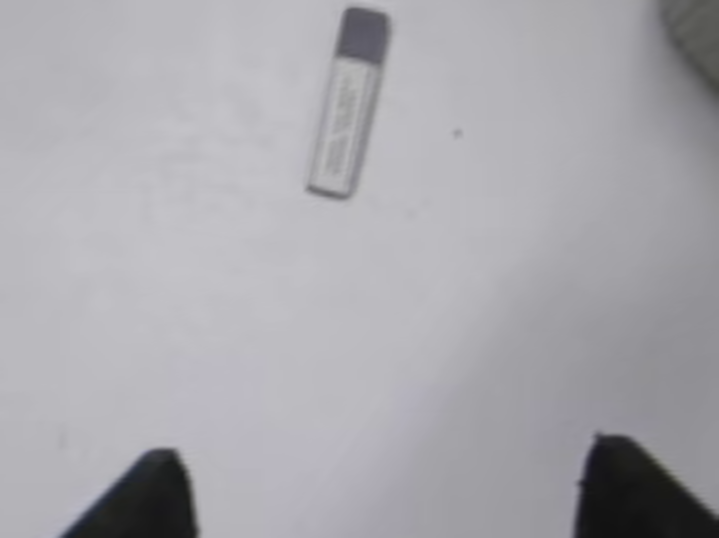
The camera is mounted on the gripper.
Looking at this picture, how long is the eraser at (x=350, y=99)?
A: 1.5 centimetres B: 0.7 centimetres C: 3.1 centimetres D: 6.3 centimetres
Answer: D
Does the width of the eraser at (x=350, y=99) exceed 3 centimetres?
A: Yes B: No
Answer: B
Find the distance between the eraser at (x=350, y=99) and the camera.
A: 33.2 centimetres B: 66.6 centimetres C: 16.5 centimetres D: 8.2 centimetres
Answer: A
